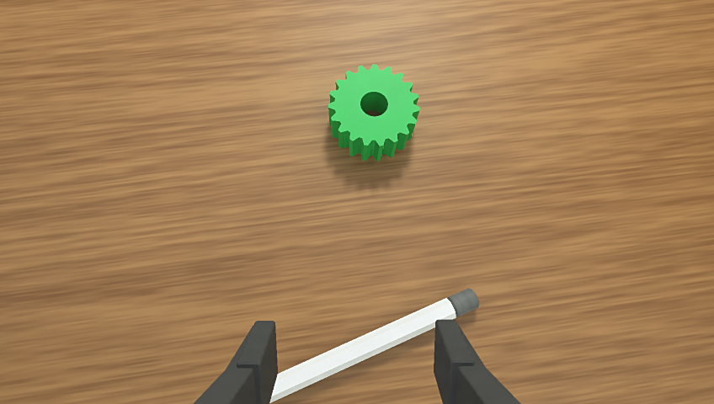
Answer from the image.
Prompt: Which is at a greater distance from the camera, the gear at [379, 99] or the pencil at [372, 343]? Reply in plain English.
Response: The gear is farther.

Prompt: What's the camera's distance to the point at [696, 196] (mm)? Reply in plain English.
Response: Approximately 235 millimeters.

Prompt: How far into the scene is the point at [297, 85], counting from the camera (mm)? Reply in plain English.
Response: Roughly 247 millimeters from the viewpoint.

Prompt: In the actual world, the point at [25, 341] is how far from the gear at [379, 99] (mm)? Reply in plain English.
Response: It comes to 202 millimeters.

